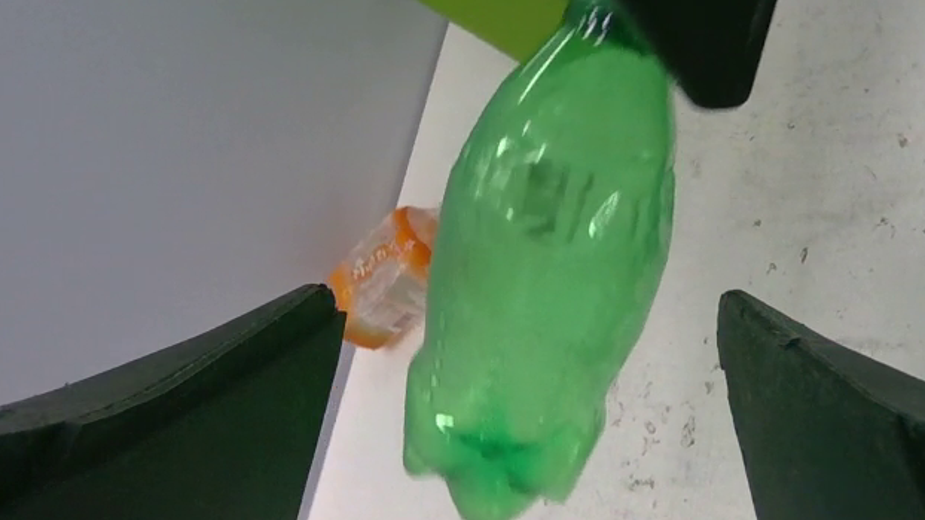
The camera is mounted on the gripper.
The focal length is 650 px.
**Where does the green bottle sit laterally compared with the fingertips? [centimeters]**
0.7 cm to the right

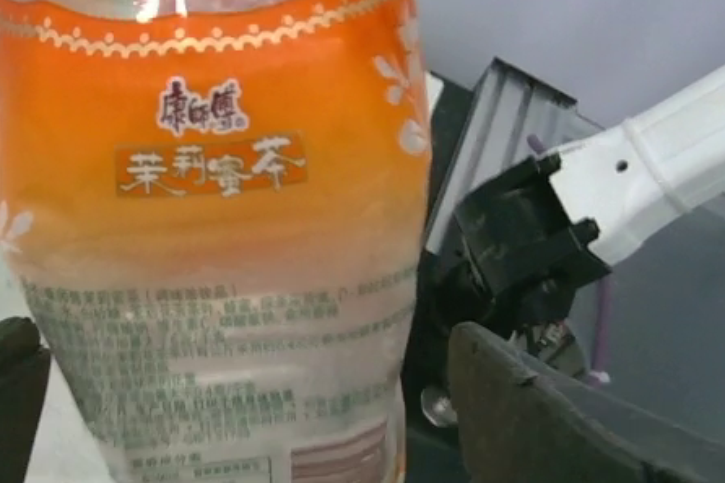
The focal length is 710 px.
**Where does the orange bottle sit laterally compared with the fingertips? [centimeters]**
0.3 cm to the left

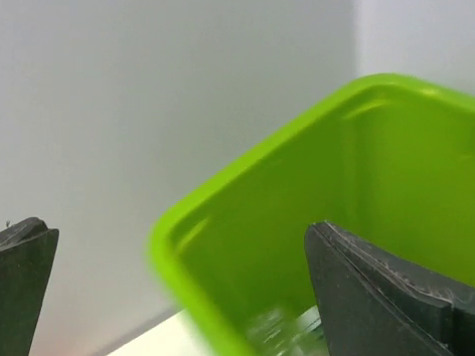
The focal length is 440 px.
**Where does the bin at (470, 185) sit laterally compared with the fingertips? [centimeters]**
25.3 cm to the right

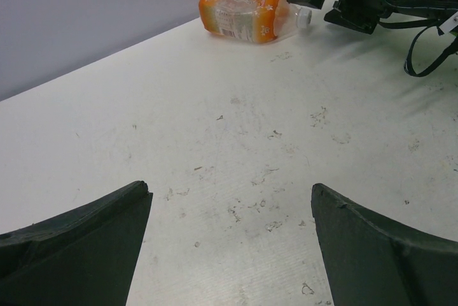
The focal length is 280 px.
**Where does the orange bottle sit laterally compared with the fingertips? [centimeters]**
2.4 cm to the right

